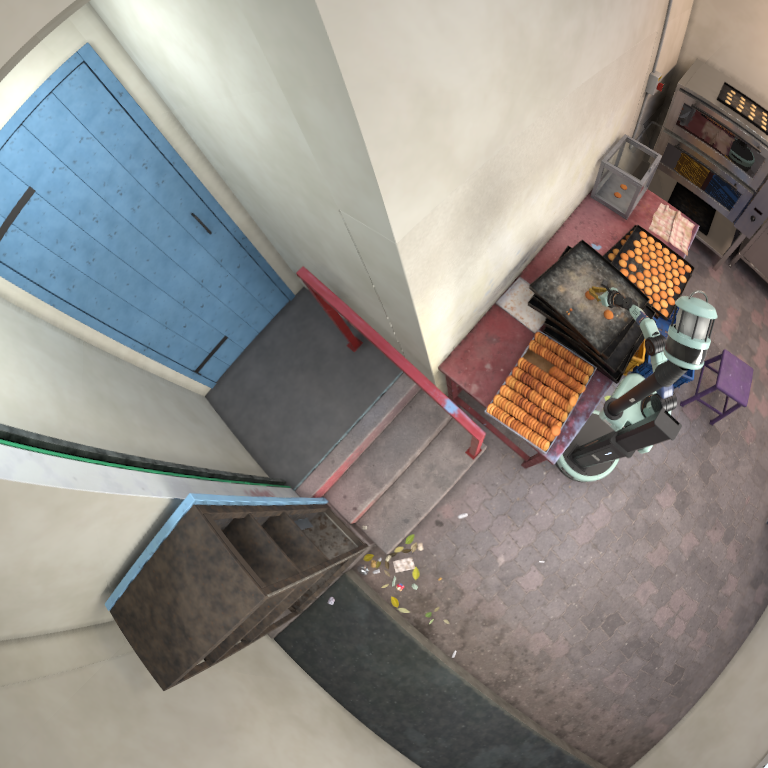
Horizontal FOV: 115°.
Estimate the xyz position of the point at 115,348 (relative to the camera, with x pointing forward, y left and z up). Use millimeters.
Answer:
(1643, 1387, 183)

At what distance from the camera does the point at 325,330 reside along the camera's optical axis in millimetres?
2394

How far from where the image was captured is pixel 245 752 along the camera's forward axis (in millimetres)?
1074

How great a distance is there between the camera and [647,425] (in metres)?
1.075

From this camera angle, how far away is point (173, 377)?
2.113 meters

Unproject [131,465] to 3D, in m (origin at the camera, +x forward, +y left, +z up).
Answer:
(1.053, 0.829, -0.267)

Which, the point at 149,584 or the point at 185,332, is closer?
the point at 149,584

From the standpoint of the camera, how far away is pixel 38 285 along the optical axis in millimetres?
1104

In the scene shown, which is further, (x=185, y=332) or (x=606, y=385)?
(x=185, y=332)

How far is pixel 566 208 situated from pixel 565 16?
3.875ft

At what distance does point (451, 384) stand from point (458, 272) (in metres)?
0.789

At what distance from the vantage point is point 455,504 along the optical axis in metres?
2.236

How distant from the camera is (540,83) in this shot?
749mm

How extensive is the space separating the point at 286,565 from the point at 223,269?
5.016 ft

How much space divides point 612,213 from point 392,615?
265.8 centimetres

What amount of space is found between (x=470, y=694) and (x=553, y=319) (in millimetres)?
2152

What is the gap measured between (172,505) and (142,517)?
120 mm

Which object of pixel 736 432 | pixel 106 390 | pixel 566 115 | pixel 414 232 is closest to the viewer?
pixel 414 232

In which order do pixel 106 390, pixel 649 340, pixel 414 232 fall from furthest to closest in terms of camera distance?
1. pixel 106 390
2. pixel 649 340
3. pixel 414 232

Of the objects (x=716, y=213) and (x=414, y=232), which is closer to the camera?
(x=414, y=232)

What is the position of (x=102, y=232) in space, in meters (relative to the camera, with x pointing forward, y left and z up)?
(1.223, 1.183, 0.637)

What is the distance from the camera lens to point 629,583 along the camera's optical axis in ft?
6.051

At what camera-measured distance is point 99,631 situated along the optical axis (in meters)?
1.102
